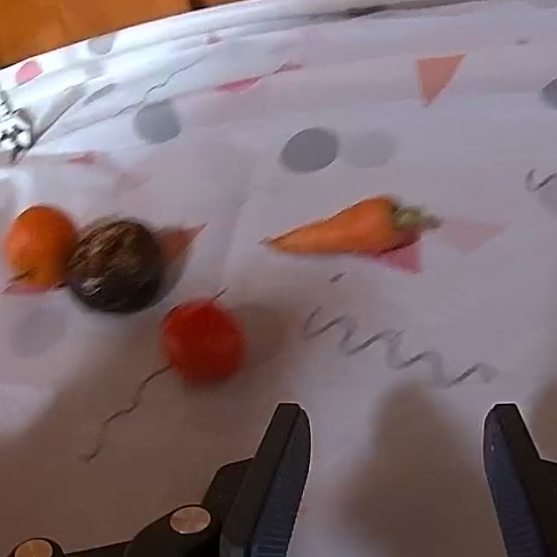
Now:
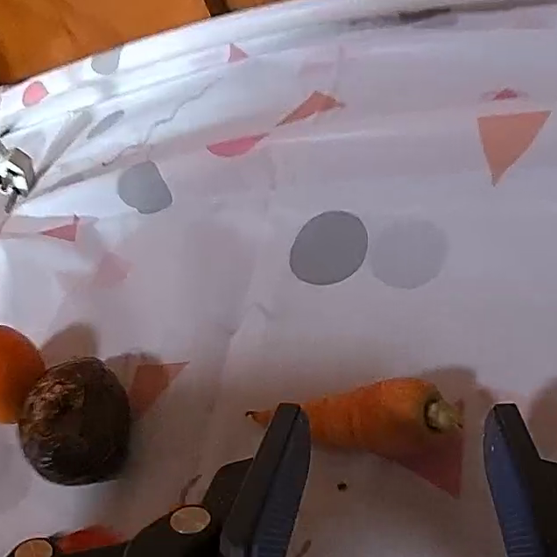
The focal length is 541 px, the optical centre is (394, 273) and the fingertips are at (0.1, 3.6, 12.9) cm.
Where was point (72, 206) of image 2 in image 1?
[85, 143]
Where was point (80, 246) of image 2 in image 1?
[101, 167]
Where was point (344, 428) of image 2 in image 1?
[334, 235]
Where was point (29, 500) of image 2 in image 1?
[66, 339]
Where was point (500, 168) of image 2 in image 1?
[430, 96]
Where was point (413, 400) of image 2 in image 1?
[382, 211]
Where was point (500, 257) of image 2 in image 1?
[433, 148]
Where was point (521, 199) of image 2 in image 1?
[447, 114]
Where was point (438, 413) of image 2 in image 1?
[400, 216]
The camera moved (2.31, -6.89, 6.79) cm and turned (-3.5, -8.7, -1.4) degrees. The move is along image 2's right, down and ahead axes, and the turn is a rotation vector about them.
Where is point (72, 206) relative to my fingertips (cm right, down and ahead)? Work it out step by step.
Same point in image 1: (85, 143)
Lens distortion: noticeable, but triangulation still works here
Corrected for the turn = (85, 143) rotated by (3.5, 8.7, 1.4) degrees = (185, 112)
Parallax in x = 185 − 72 = 113 px
Pixels from centre = 185 − 394 = -209 px
Depth = (focal length × move right − pixels from centre × move ahead) ÷ parallax = (541 × 2.31 − (-209) × 6.79) ÷ 113 = (1249.71 − (-1419.11)) ÷ 113 = 2668.82 ÷ 113 = 23.6 cm
Right of the camera ≈ -16.2 cm
Down from the camera ≈ -3.4 cm
Offset = (right, down, depth) − fingertips = (-16.2, -3.4, 23.6) − (0.1, 3.6, 12.9) = (-16.3, -7.0, 10.7) cm
Between the fingers? no
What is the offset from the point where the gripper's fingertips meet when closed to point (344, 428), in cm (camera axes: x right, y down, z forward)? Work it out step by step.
Same point in image 1: (334, 235)
Lens distortion: small
Corrected for the turn = (334, 235) rotated by (3.5, 8.7, 1.4) degrees = (418, 201)
Parallax in y = 201 − 428 = -227 px
Pixels from centre = 201 − 273 = -72 px
Depth = (focal length × move down − pixels from centre × move ahead) ÷ parallax = (541 × (-6.89) − (-72) × 6.79) ÷ (-227) = (-3727.49 − (-488.88)) ÷ (-227) = -3238.61 ÷ (-227) = 14.3 cm
Right of the camera = (x − centre x) × depth ÷ focal length = (344 − 394) × 14.3 ÷ 541 = -1.3 cm
Down from the camera = (y − centre y) × depth ÷ focal length = (428 − 273) × 14.3 ÷ 541 = 4.1 cm
Offset = (right, down, depth) − fingertips = (-1.3, 4.1, 14.3) − (0.1, 3.6, 12.9) = (-1.4, 0.5, 1.4) cm
Between the fingers? maybe
